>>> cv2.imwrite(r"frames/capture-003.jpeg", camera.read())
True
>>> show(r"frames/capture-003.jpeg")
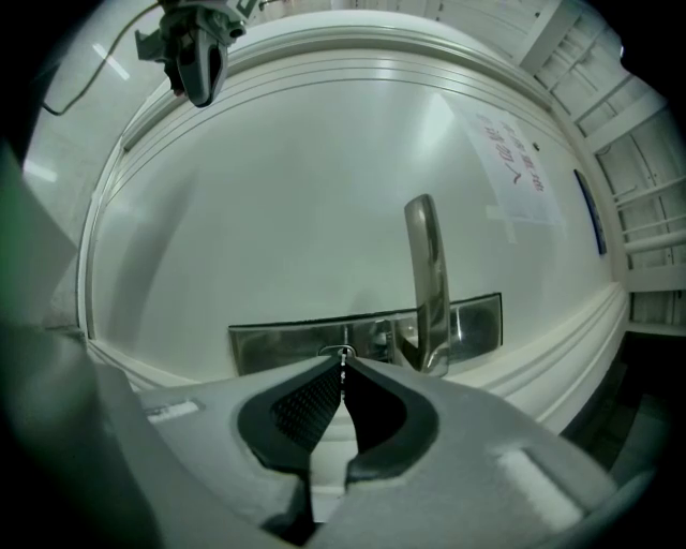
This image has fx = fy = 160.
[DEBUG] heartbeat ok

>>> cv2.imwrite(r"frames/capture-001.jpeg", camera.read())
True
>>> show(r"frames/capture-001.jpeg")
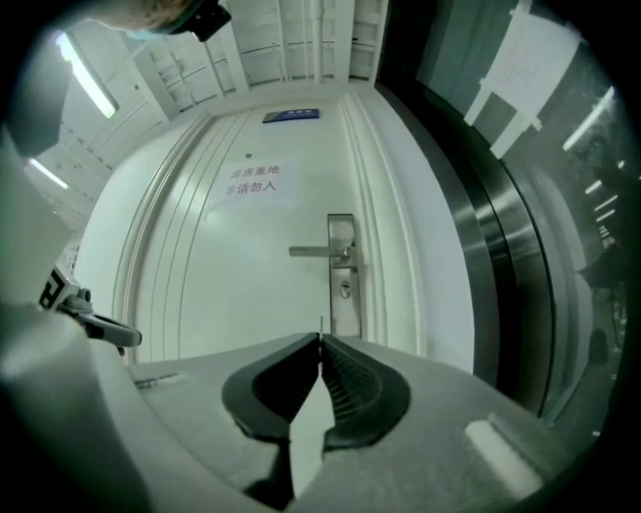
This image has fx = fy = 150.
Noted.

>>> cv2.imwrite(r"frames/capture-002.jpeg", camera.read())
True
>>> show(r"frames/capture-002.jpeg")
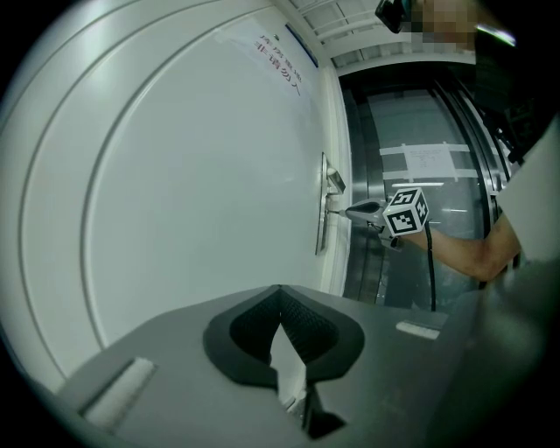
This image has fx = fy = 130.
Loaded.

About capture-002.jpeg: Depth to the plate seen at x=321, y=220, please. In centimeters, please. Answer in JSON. {"result_cm": 38.8}
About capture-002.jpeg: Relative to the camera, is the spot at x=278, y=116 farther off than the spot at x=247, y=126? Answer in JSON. {"result": true}
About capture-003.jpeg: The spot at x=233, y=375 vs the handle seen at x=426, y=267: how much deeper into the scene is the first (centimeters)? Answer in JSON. {"result_cm": 5.9}
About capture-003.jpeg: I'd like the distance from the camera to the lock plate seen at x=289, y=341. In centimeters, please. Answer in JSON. {"result_cm": 15.6}
